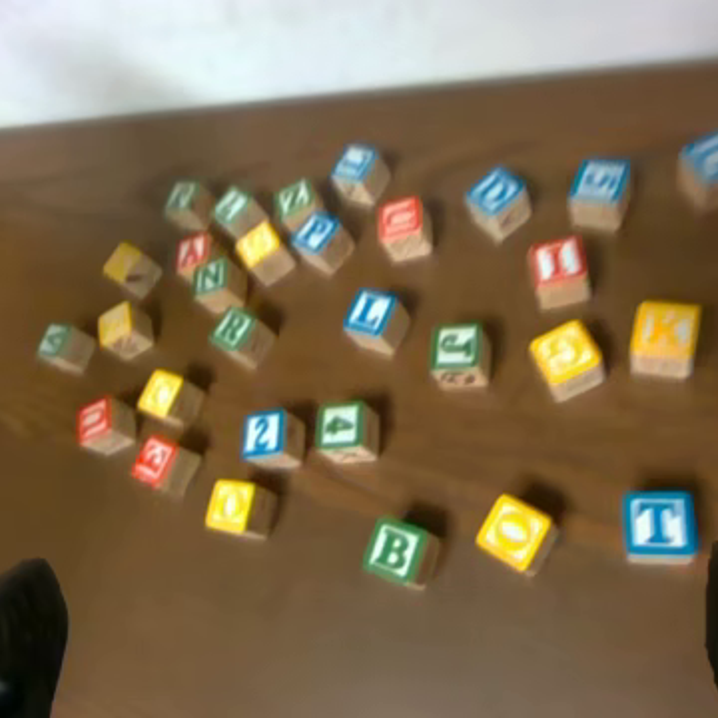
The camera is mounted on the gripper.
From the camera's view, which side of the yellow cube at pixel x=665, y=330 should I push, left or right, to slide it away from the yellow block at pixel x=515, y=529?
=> left
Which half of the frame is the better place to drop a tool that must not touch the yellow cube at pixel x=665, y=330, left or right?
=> left
